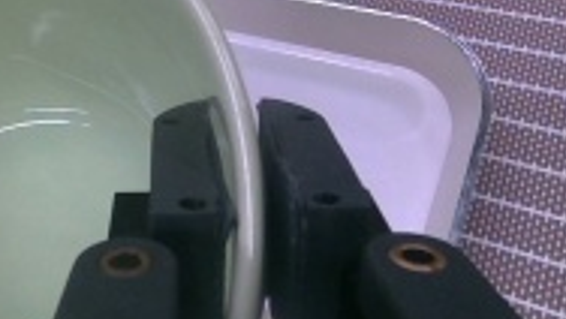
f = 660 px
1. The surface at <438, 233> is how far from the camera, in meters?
It's roughly 0.185 meters from the lens.
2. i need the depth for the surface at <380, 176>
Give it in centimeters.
20.3 centimeters.
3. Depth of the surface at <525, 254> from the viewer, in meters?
Roughly 0.189 meters from the viewpoint.
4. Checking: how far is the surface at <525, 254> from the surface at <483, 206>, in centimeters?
approx 1.7 centimeters
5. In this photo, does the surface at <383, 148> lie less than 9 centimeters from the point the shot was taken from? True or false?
false
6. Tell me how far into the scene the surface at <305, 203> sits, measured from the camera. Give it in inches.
Somewhere near 3.2 inches.
